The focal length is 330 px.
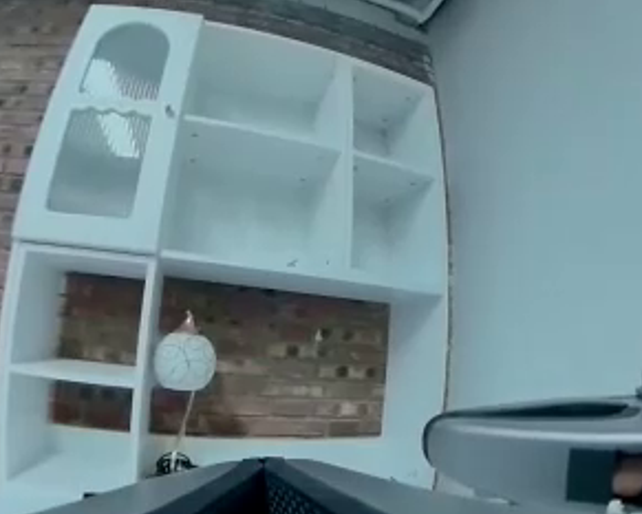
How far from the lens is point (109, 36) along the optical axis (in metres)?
0.64

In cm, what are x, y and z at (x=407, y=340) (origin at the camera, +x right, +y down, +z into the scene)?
(25.4, 23.9, 95.6)

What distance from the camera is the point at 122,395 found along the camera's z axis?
0.75 metres

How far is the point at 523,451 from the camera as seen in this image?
0.339ft

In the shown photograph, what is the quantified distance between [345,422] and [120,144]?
0.99 metres

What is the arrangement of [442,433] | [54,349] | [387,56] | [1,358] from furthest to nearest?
[387,56], [54,349], [1,358], [442,433]

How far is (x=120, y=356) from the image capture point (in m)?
0.77

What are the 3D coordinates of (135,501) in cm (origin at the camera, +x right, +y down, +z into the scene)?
(-4.6, 6.3, 6.3)

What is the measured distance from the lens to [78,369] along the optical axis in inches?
21.25

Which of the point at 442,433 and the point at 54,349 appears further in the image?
the point at 54,349

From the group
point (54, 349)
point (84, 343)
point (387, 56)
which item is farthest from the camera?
point (387, 56)

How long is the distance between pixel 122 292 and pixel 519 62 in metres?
1.50

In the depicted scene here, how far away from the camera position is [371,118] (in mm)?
1120

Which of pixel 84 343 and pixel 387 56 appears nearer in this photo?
pixel 84 343

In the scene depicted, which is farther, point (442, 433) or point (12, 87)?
point (12, 87)

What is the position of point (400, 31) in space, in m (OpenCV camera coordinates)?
(0.415, -1.093, 1.504)

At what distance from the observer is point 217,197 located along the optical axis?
912 millimetres

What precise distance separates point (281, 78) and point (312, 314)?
728 mm

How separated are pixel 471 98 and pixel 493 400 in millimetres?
1123

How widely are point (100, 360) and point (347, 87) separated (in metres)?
1.01

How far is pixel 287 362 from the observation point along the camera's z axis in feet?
3.15

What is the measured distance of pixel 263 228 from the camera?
3.107ft

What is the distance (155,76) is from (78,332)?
0.69m
